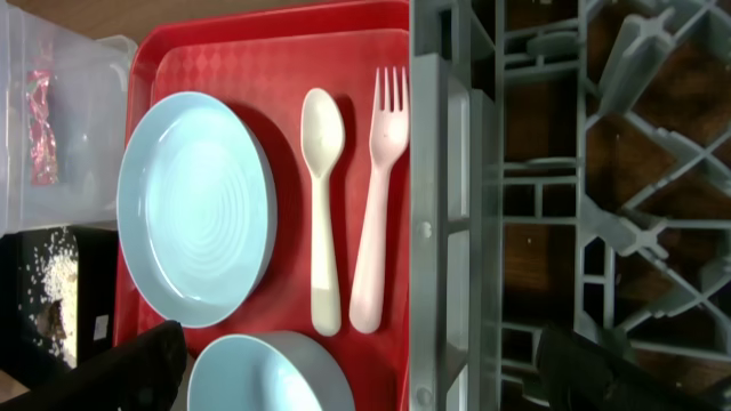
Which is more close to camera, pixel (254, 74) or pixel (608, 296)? pixel (608, 296)
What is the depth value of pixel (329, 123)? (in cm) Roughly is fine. approx. 23 cm
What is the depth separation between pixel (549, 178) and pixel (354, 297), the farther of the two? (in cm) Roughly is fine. approx. 6 cm
